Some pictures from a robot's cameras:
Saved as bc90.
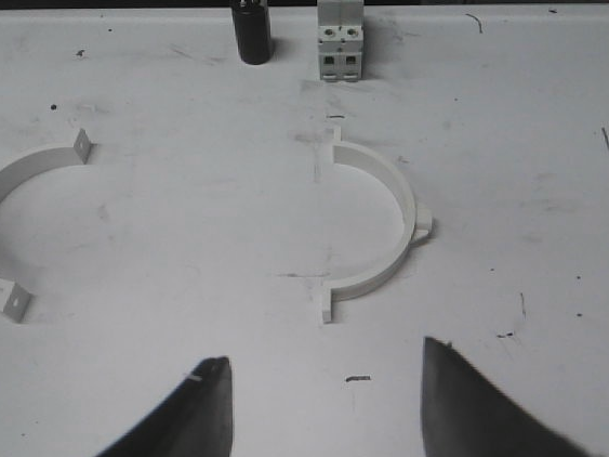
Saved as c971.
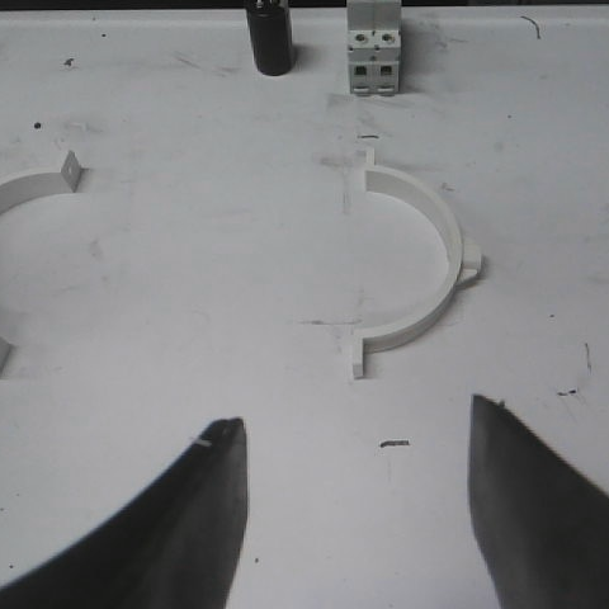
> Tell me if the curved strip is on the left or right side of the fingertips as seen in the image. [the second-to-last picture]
left
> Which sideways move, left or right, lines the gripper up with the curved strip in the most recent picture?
left
